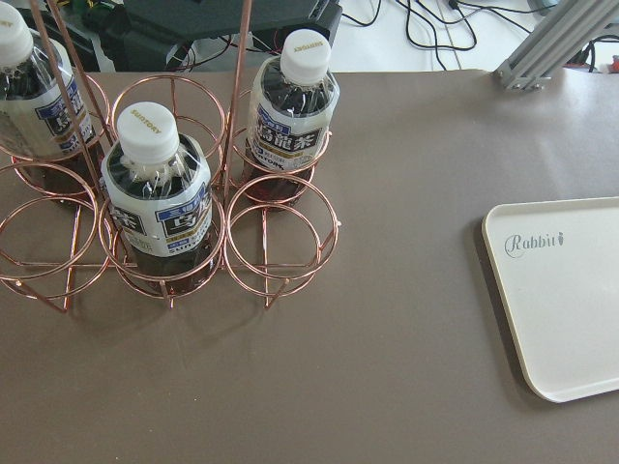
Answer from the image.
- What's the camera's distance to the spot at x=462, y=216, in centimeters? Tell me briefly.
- The distance between the lens and the spot at x=462, y=216 is 52.2 cm.
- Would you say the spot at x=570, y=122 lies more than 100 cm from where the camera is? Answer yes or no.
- No
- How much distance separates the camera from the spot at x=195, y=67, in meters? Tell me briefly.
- Measured from the camera, the spot at x=195, y=67 is 0.605 m away.
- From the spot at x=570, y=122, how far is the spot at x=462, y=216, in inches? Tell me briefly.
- Measured in 3D, the distance from the spot at x=570, y=122 to the spot at x=462, y=216 is 9.4 in.
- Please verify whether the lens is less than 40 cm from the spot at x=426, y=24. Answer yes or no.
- No
